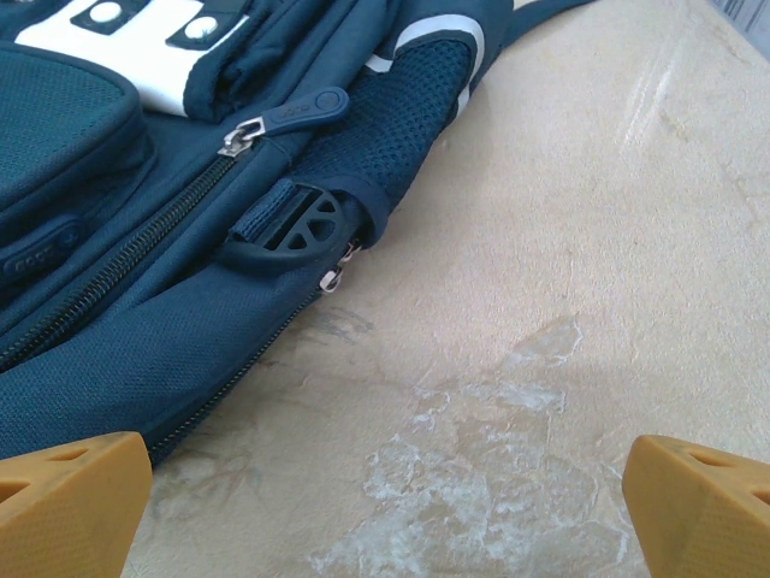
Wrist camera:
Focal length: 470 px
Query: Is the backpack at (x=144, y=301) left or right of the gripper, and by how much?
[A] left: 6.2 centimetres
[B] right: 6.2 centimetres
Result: A
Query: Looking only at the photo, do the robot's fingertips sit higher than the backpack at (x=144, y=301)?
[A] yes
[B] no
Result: B
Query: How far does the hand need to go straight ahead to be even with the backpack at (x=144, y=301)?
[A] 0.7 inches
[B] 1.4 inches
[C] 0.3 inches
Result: B
